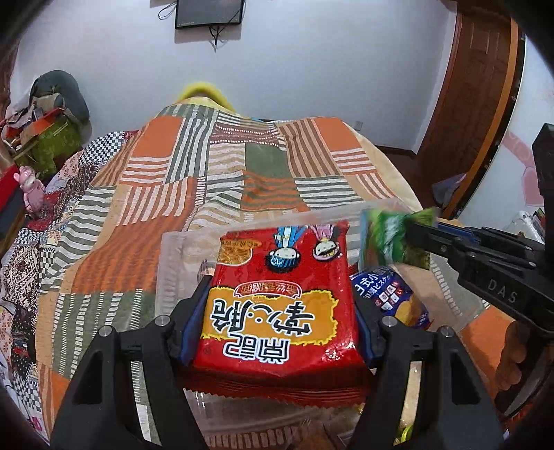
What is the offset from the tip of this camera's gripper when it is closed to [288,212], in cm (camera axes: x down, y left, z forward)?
(-5.6, -1.9, 23.7)

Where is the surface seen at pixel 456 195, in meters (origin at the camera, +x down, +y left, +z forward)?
(-0.179, -1.118, 0.976)

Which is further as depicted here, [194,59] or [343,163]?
[194,59]

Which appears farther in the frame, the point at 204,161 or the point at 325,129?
the point at 325,129

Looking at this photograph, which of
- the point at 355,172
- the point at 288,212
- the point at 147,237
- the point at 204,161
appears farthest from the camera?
the point at 355,172

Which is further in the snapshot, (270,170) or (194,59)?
(194,59)

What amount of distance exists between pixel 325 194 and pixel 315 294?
0.357 meters

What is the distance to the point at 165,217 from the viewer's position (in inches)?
13.33

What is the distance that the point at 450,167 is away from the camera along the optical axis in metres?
1.456

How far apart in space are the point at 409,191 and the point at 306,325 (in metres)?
0.525

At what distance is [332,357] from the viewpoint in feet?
0.214

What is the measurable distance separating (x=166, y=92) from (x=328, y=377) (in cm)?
154.4

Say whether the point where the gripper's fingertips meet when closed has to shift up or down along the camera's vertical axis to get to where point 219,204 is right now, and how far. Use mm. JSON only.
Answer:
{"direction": "up", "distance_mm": 67}

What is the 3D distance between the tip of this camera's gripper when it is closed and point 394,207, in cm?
16.6

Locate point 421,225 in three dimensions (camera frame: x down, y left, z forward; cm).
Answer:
(0.1, -10.8, 13.4)

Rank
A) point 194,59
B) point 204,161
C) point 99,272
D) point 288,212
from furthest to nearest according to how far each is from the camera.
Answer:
point 194,59 > point 204,161 > point 288,212 > point 99,272

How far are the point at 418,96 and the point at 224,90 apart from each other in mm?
1771

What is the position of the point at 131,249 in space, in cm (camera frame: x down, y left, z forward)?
(3.5, 20.0, 24.1)

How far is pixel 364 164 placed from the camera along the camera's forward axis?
0.509m

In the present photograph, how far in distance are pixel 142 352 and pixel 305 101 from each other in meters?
1.646

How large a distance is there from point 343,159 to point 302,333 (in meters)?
0.521

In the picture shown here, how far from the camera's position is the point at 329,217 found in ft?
0.653

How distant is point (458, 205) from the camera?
98.6cm

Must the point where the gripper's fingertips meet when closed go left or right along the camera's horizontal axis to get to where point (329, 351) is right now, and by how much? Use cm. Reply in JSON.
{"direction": "right", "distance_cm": 2.0}

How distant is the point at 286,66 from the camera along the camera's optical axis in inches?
45.11

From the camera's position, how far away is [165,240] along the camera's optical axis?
0.166 meters

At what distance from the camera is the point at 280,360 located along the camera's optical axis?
0.067m
